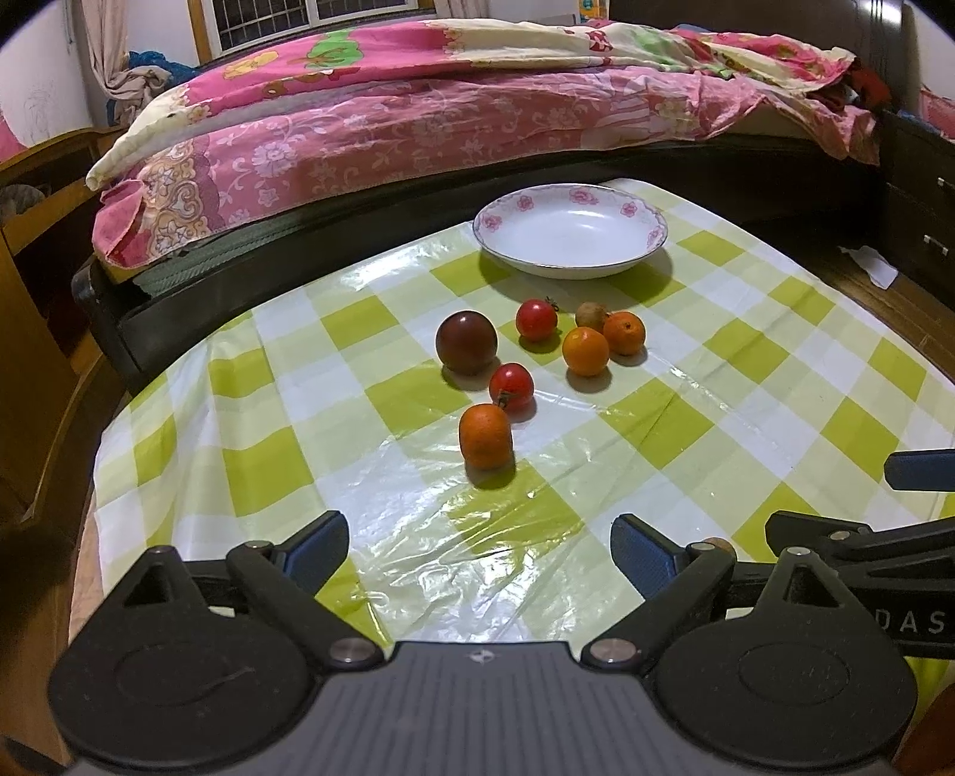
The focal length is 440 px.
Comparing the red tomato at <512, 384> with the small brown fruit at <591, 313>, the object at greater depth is the small brown fruit.
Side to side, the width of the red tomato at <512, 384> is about 3cm.
